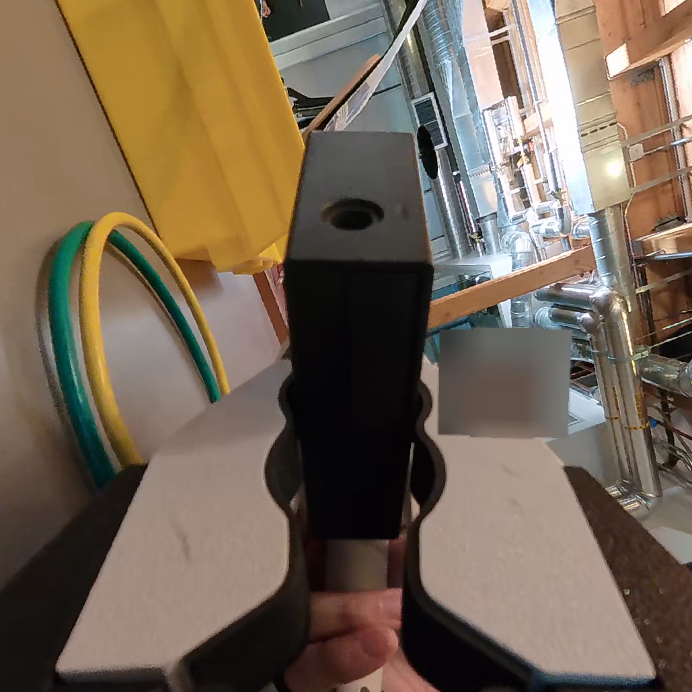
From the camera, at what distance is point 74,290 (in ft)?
0.668

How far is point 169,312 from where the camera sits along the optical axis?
0.967 feet

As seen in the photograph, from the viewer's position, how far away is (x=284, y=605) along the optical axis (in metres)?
0.066

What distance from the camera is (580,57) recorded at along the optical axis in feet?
11.640

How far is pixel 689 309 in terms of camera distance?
4.307 metres

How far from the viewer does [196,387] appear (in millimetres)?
302

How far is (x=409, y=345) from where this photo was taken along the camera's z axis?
9.9 cm

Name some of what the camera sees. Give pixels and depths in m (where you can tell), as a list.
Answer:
- black switch (356, 321): 0.096 m
- yellow cord (94, 327)
- yellow bin (161, 13): 0.330 m
